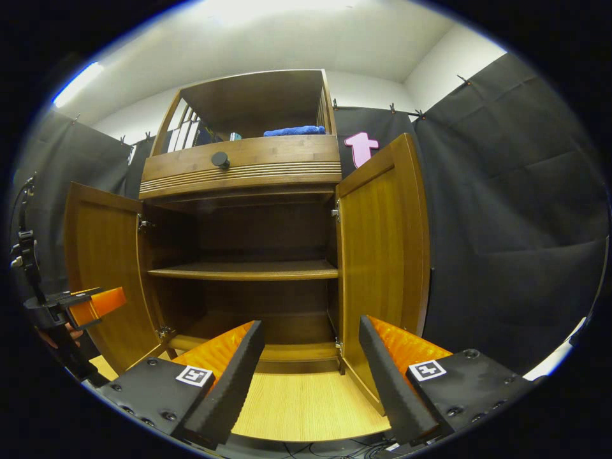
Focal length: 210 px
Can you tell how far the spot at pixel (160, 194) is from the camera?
44.9cm
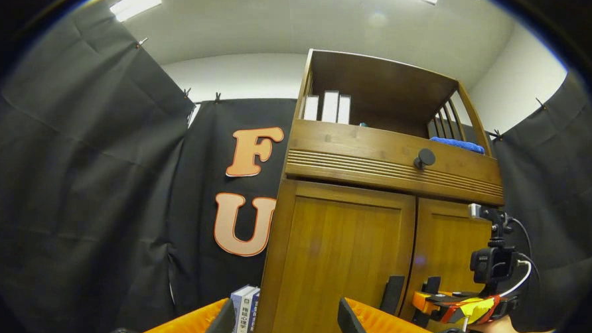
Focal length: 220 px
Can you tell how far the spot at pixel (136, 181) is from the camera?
68.5cm
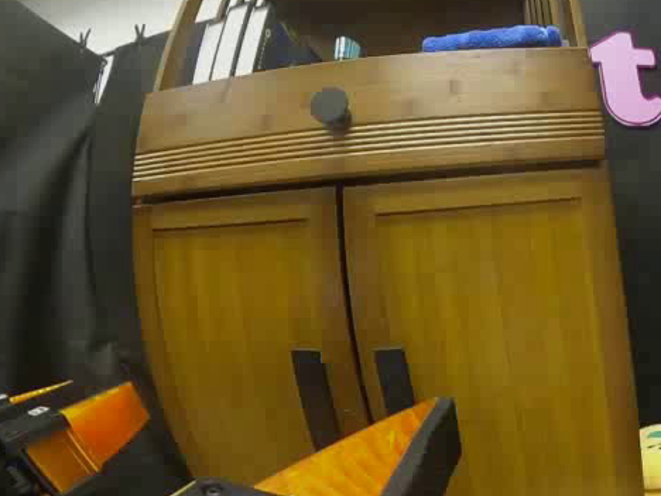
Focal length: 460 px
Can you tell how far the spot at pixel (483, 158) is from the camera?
42.8cm
